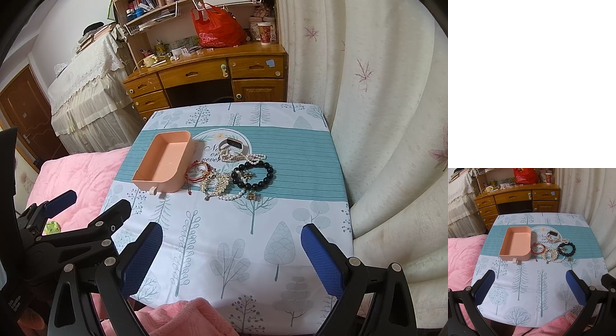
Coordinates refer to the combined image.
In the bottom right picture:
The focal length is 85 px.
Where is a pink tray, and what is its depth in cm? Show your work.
Position in the image: (517, 244)
Edge pixels: (502, 244), (530, 244)
Span in pixels = 530 - 502 = 28 px
True span ≈ 13.9 cm
Depth = focal length * true span / span in pixels = 85 * 13.9 / 28 = 42.2 cm
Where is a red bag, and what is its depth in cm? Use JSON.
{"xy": [525, 175], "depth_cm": 82.8}
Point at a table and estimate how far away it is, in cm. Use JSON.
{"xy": [581, 268], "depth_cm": 32.2}
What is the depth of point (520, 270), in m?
0.345
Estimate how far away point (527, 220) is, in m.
0.550
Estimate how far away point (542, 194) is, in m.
0.918
